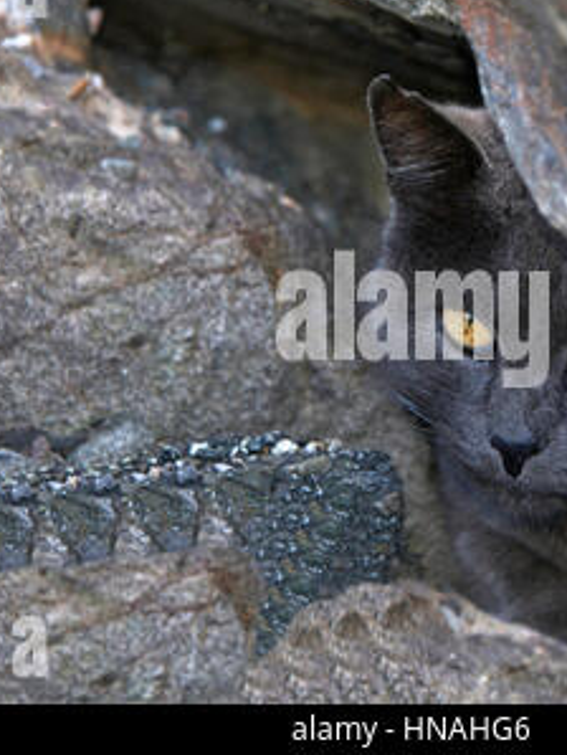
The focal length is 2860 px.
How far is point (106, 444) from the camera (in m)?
0.88
